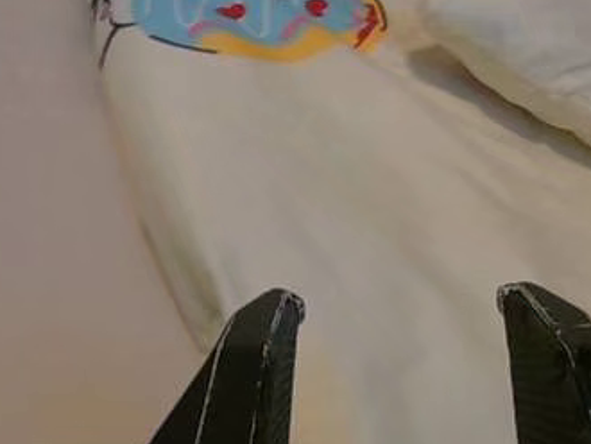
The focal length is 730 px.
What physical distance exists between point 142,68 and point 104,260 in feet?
0.28

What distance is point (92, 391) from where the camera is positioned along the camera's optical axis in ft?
0.83

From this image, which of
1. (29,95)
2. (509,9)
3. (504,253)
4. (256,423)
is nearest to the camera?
(256,423)

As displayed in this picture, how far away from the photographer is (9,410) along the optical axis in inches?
9.84

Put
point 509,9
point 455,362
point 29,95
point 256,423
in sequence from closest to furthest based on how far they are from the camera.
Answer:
point 256,423, point 455,362, point 509,9, point 29,95

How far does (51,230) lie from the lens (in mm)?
302

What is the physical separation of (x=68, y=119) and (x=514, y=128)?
0.20 metres

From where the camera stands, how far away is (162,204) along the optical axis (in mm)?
274

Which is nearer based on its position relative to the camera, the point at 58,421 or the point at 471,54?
the point at 58,421

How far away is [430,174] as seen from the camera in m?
0.29

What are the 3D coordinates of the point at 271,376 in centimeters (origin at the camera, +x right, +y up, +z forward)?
(-0.3, -1.8, 8.6)

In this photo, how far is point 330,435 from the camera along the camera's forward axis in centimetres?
21.1

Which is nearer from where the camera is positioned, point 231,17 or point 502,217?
point 502,217

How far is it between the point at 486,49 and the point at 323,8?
0.310ft

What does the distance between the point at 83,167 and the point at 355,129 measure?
118mm

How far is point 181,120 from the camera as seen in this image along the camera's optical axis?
0.969 feet

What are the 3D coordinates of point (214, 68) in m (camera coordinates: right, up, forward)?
(-0.034, 0.065, 0.319)

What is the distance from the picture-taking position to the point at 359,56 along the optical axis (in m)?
0.34

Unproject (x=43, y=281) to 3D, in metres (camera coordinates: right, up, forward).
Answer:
(-0.094, -0.023, 0.284)

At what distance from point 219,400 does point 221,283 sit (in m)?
0.16

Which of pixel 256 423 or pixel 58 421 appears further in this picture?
pixel 58 421

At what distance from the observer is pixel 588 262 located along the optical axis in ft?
0.87

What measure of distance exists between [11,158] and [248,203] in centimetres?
12.6
